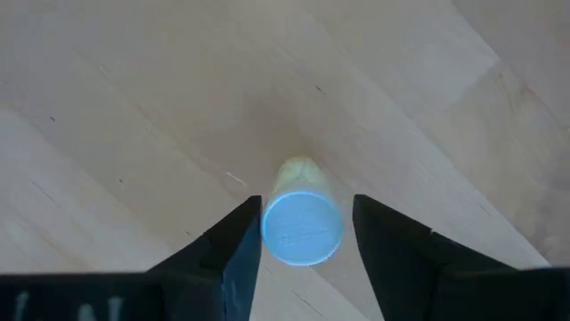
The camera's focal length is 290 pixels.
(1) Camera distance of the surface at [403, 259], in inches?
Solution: 2.9 inches.
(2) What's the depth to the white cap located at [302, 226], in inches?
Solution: 3.5 inches.
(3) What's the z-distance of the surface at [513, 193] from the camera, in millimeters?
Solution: 147 millimeters.
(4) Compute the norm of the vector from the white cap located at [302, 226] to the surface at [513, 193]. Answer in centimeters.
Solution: 12.7 centimeters.
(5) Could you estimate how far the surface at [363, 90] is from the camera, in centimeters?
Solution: 14.2 centimeters.
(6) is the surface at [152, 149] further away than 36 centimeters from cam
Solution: No.
